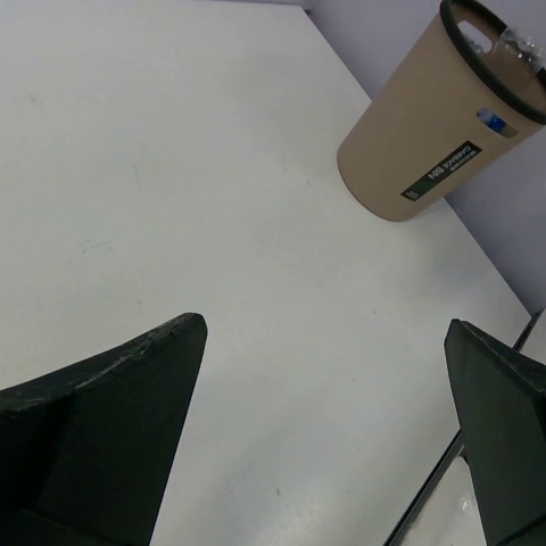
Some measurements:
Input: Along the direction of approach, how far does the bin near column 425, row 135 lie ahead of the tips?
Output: Counting only the direction the gripper points, the bin near column 425, row 135 is ahead of the jaw tips by 38.9 cm.
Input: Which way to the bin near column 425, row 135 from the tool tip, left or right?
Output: In this image, the bin near column 425, row 135 sits on the gripper's right.
